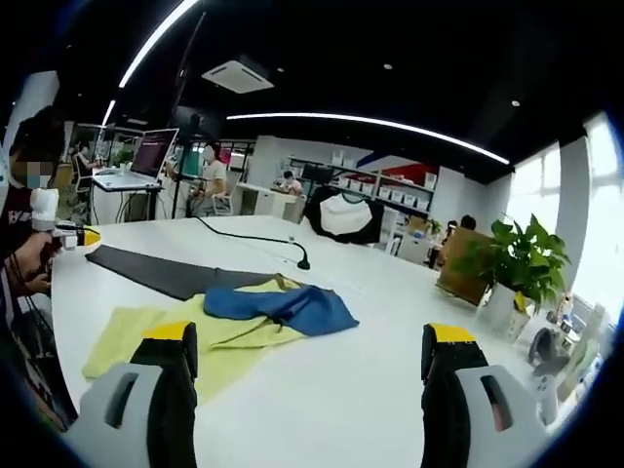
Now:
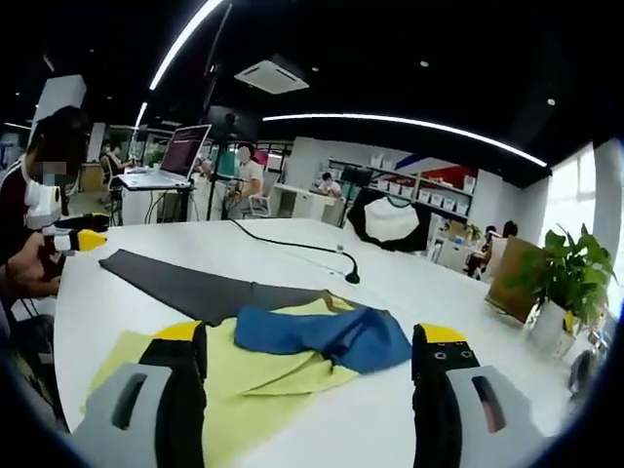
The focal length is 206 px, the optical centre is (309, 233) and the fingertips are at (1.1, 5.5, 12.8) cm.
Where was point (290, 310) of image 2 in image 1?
[247, 289]
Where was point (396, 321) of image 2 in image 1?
[339, 298]
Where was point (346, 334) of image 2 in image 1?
[293, 305]
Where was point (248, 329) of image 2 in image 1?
[214, 302]
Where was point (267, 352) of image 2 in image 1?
[230, 318]
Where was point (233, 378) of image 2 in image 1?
[203, 336]
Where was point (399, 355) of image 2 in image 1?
[341, 324]
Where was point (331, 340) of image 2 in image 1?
[280, 308]
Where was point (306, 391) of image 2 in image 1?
[260, 345]
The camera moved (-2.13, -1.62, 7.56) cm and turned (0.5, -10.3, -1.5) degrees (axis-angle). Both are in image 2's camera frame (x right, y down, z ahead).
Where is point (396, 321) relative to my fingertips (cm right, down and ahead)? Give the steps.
Match in image 1: (339, 298)
Lens distortion: too large to triangulate
Depth by eye: about 31.9 cm
Right of the camera: about 15.3 cm
Down from the camera: about 15.6 cm
Offset = (right, down, depth) - fingertips = (15.3, 15.6, 31.9) - (1.1, 5.5, 12.8) = (14.2, 10.1, 19.1) cm
Between the fingers? no
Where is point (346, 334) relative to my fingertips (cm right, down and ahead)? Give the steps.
Match in image 1: (293, 305)
Lens distortion: too large to triangulate
Depth by eye: about 26.0 cm
Right of the camera: about 5.1 cm
Down from the camera: about 14.2 cm
Offset = (right, down, depth) - fingertips = (5.1, 14.2, 26.0) - (1.1, 5.5, 12.8) = (4.0, 8.7, 13.2) cm
Between the fingers? no
